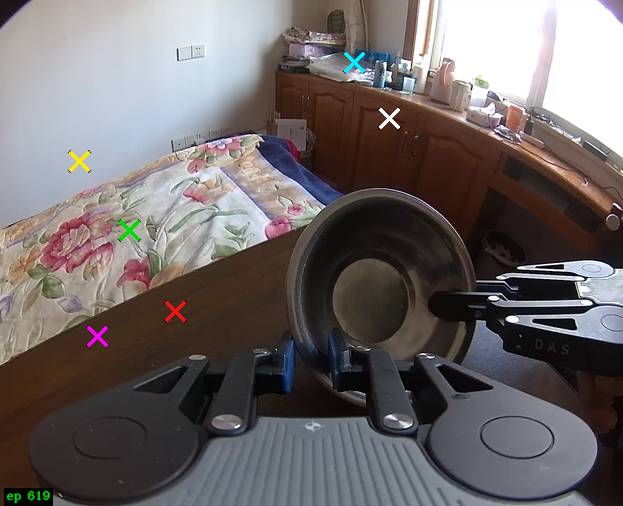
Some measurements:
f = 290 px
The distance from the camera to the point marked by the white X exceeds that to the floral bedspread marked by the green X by 47 cm.
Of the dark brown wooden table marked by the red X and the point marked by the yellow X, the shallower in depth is the dark brown wooden table marked by the red X.
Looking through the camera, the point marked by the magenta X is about 18 cm away.
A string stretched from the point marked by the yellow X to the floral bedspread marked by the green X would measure 114 cm.
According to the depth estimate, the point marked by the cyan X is 134 cm from the camera.
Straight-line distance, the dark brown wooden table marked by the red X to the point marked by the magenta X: 7 cm.
